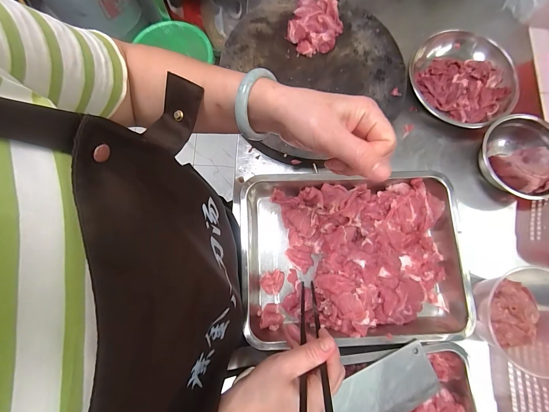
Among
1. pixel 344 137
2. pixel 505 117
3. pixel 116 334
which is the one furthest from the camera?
pixel 505 117

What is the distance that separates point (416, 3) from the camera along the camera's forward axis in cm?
60.2

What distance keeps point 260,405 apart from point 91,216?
230mm

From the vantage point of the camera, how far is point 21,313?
0.454ft

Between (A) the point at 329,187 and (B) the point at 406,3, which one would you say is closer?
(A) the point at 329,187

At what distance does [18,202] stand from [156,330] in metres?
0.10

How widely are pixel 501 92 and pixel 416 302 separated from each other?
1.403ft

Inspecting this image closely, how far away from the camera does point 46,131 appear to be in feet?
0.51

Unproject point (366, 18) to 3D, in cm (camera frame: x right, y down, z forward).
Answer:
(17.2, -35.0, 51.8)

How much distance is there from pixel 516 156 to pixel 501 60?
7.82 inches

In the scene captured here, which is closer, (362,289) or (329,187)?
(362,289)

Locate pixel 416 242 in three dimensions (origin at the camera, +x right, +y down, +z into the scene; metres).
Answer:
(0.239, 0.061, 0.467)

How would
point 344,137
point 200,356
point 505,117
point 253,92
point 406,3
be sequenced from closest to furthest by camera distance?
point 344,137 < point 253,92 < point 200,356 < point 505,117 < point 406,3

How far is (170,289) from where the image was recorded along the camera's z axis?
19.2cm

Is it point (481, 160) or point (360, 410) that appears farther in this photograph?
point (481, 160)

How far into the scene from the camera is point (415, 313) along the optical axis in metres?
0.44

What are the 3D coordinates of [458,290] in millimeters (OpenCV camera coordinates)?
(297, 135, 447)

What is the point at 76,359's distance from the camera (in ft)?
0.48

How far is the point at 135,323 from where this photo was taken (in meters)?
0.16

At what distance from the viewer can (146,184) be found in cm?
20.3

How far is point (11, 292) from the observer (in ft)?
0.45

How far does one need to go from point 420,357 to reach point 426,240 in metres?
0.18

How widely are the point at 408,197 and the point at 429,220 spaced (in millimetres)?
51
